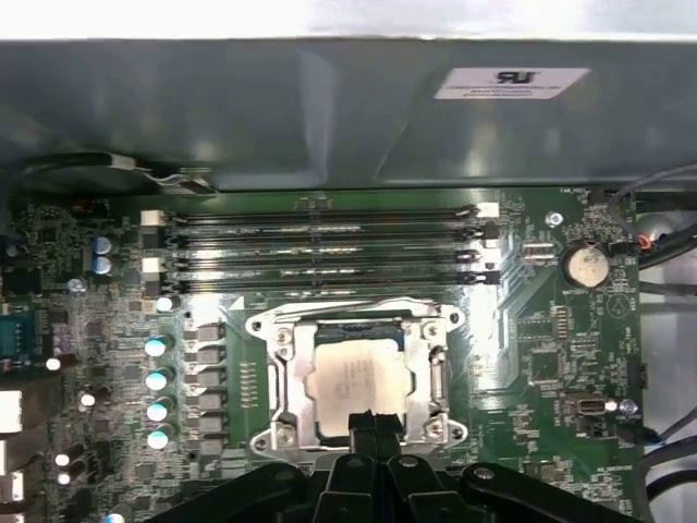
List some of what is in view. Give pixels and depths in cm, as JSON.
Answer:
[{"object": "cpu", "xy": [358, 377], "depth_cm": 20.0}]

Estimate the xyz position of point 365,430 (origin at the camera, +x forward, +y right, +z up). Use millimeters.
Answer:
(147, 6, -56)

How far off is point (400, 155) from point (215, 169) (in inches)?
3.08

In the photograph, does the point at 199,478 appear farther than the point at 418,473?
Yes

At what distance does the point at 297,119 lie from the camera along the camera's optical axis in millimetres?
122

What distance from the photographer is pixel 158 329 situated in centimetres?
20.3

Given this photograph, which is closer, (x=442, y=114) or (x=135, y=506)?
(x=442, y=114)

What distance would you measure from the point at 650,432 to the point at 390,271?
146 millimetres

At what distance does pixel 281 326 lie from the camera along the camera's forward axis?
0.20m

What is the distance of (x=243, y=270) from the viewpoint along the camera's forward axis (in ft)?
0.67

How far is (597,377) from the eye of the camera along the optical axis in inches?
8.48

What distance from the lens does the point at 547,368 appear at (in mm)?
214

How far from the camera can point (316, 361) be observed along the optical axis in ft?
0.65

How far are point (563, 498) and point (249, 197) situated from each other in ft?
0.55

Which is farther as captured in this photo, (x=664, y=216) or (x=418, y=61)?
(x=664, y=216)

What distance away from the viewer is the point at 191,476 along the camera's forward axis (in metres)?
0.20

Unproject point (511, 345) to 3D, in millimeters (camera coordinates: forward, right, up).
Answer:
(213, 81, -39)

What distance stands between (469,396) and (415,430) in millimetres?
33
